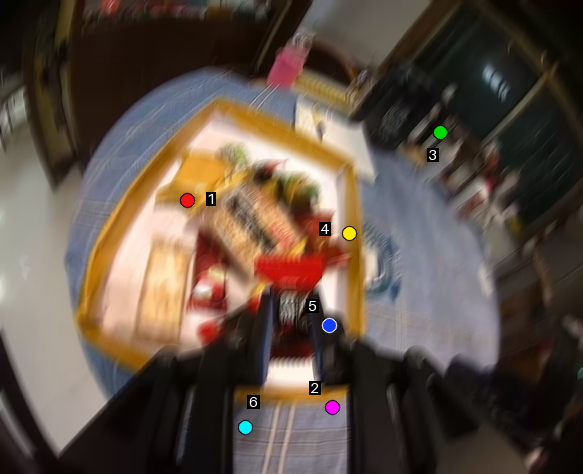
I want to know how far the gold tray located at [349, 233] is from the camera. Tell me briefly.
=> About 26.6cm.
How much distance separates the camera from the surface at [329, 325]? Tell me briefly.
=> It's roughly 8.8cm from the lens.
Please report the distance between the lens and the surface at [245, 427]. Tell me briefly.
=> 13.6cm, roughly.
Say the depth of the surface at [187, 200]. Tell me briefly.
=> 19.4cm or so.
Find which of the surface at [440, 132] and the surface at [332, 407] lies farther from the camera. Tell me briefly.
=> the surface at [440, 132]
